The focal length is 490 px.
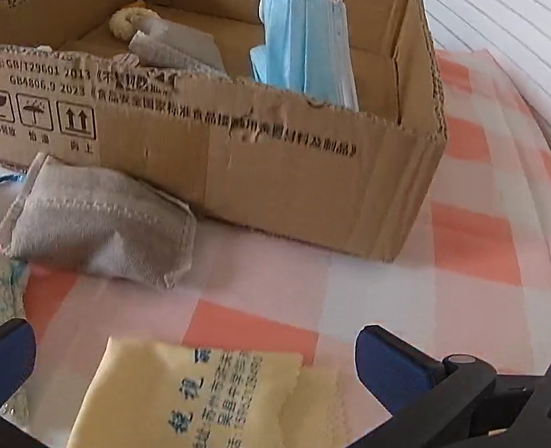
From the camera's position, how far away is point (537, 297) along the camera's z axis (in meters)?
0.254

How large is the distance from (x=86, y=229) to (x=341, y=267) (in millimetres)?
124

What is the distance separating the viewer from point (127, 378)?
0.176 m

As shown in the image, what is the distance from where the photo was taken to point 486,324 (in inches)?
9.29

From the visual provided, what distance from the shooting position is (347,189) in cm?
21.9

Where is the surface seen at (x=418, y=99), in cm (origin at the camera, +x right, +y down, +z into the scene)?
(8.2, -6.9, 26.9)

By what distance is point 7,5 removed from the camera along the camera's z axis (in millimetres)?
249

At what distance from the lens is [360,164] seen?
209mm

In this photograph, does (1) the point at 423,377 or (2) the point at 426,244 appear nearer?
(1) the point at 423,377

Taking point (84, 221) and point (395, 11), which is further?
point (395, 11)

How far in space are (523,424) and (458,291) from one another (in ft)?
0.615

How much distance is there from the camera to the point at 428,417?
0.073 meters

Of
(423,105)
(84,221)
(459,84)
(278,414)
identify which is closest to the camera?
(278,414)

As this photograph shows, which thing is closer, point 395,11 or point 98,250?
point 98,250

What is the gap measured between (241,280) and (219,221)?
37 millimetres

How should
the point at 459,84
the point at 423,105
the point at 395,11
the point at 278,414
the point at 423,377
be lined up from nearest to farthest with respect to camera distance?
the point at 423,377 → the point at 278,414 → the point at 423,105 → the point at 395,11 → the point at 459,84

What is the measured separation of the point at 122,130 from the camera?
0.723 feet

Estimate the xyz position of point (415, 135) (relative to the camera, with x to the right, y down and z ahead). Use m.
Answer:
(0.057, -0.035, 0.195)

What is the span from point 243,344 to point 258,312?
0.059ft

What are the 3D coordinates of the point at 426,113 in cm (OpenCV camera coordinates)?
(7.6, -5.4, 23.7)

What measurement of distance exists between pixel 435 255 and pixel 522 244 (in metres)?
0.069

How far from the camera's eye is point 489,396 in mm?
83

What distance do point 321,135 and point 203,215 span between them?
0.077 m
